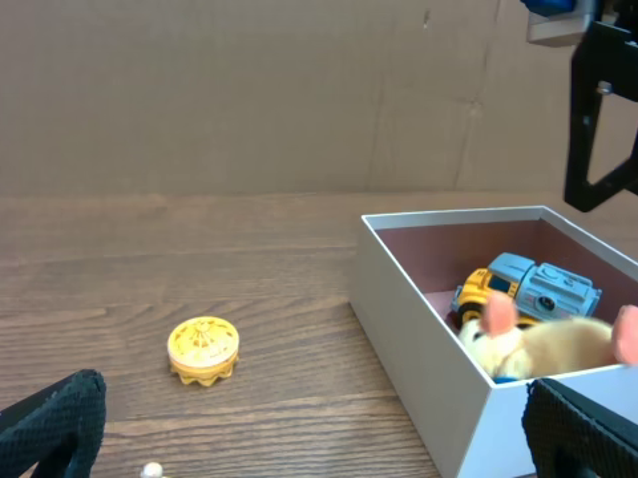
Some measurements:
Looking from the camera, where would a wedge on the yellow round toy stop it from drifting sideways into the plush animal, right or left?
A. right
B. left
A
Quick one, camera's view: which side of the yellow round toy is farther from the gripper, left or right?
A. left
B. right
A
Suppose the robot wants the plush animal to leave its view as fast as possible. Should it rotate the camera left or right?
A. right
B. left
B
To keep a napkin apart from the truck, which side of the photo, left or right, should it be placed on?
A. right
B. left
B
